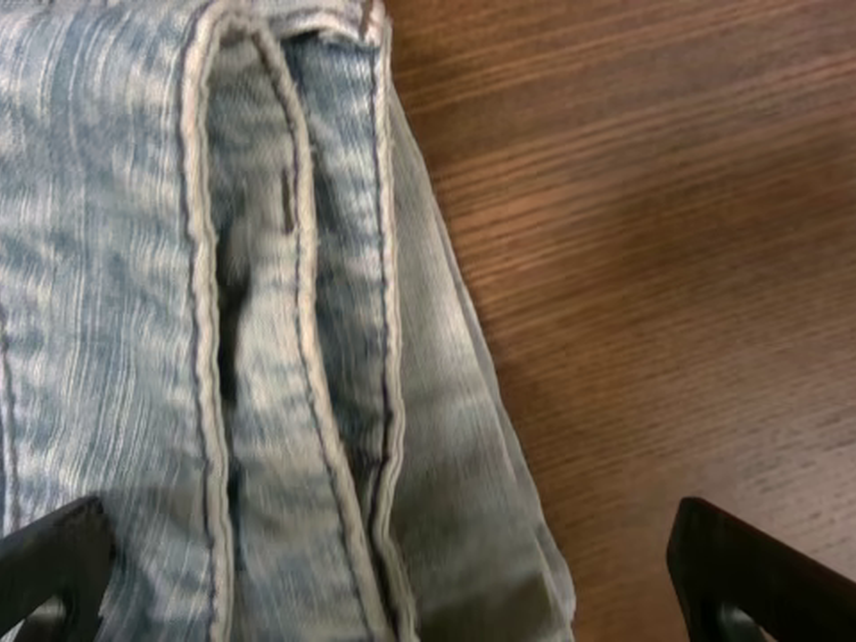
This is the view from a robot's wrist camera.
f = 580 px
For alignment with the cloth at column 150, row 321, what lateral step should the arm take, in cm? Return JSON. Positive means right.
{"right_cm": -4.5}
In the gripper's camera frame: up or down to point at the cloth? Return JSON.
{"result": "up"}
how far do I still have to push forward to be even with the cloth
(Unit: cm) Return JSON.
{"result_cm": 2.6}
